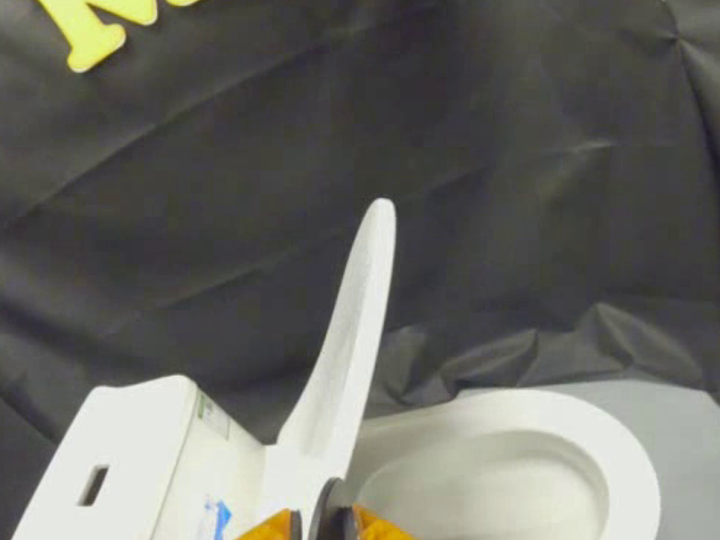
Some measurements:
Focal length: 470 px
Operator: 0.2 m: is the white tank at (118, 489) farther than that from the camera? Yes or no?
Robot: yes
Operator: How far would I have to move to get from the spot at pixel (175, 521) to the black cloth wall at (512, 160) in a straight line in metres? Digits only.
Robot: 0.847
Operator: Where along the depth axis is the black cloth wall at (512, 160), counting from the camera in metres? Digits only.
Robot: 0.838
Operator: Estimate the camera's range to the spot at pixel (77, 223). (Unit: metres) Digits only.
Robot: 0.894
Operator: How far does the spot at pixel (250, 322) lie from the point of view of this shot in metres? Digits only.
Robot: 1.063
